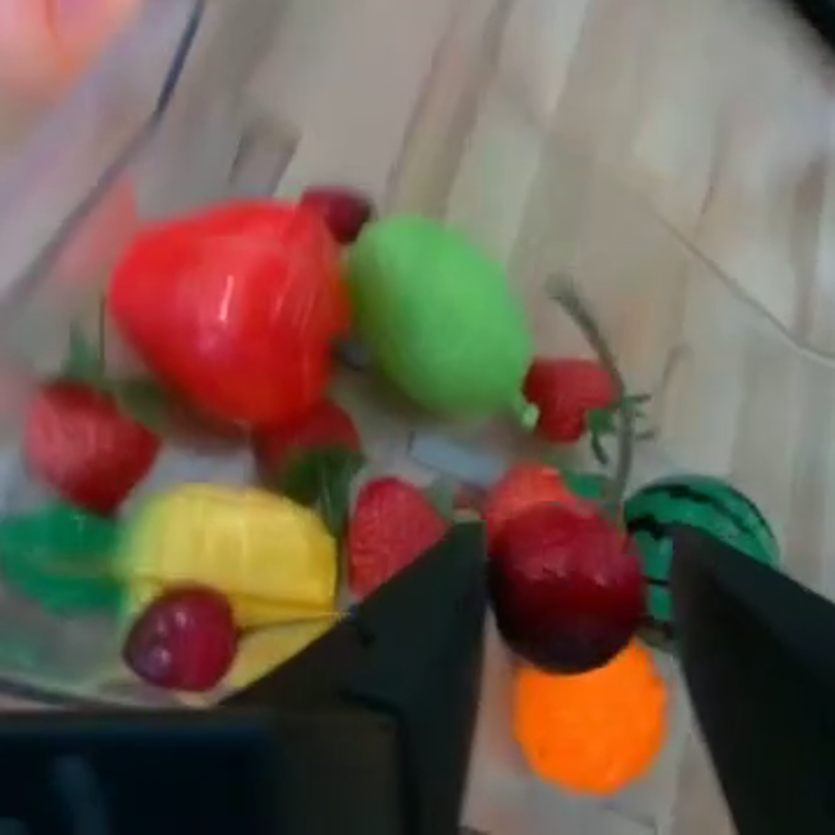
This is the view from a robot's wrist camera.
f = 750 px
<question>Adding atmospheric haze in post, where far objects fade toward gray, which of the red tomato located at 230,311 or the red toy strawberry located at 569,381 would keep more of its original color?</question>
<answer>the red tomato</answer>
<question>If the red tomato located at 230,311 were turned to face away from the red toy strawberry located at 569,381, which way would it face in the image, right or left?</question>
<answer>left</answer>
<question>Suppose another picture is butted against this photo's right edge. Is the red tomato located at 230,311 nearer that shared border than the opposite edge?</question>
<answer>no</answer>
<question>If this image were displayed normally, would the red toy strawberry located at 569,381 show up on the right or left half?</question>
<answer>right</answer>
